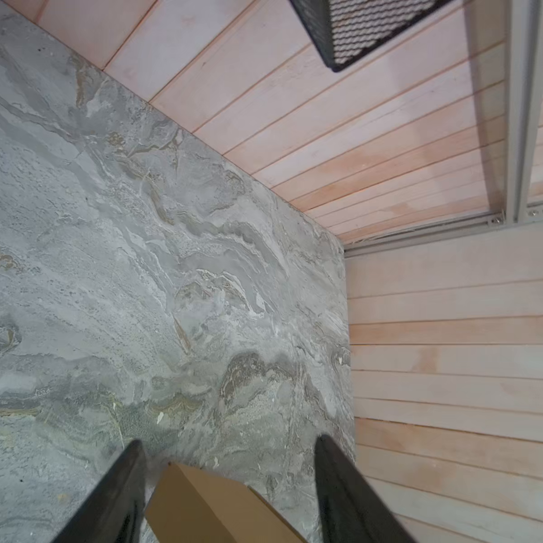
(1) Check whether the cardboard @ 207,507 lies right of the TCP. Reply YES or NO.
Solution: NO
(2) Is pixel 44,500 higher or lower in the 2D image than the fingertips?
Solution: lower
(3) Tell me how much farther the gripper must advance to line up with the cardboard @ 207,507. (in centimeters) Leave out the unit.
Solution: 9
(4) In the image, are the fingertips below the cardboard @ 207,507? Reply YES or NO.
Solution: NO
